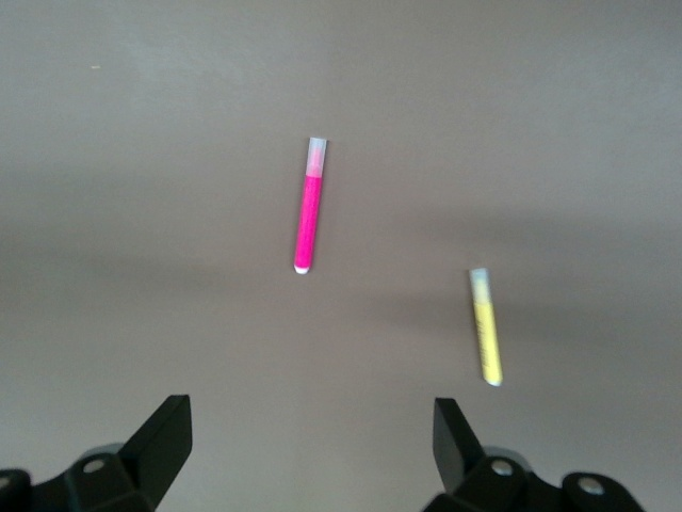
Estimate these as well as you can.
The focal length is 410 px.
Knock the magenta pen at pixel (309, 205) into the yellow pen at pixel (486, 326): which way does the yellow pen at pixel (486, 326) go on camera, left or right?

Right.

If a horizontal line swept down the image from its top edge, which would it touch first, the yellow pen at pixel (486, 326) or the magenta pen at pixel (309, 205)?

The magenta pen.

With the origin at the yellow pen at pixel (486, 326) and x increasing to the right in the image, is the magenta pen at pixel (309, 205)'s x coordinate negative or positive?

Negative.

